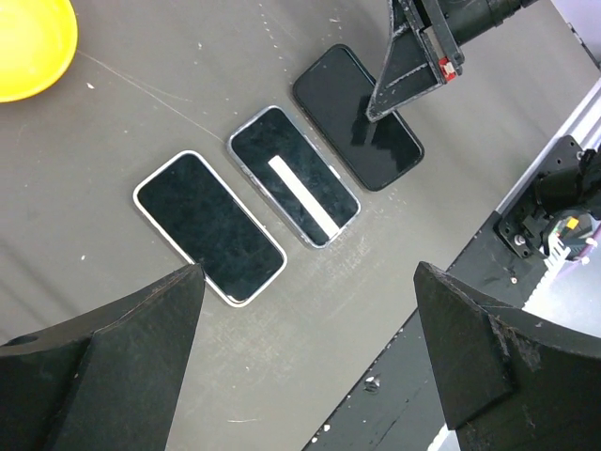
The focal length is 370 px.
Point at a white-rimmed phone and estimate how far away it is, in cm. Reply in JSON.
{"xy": [274, 154], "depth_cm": 38.0}
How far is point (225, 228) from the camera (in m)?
0.357
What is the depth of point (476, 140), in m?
0.478
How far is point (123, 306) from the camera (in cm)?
9.8
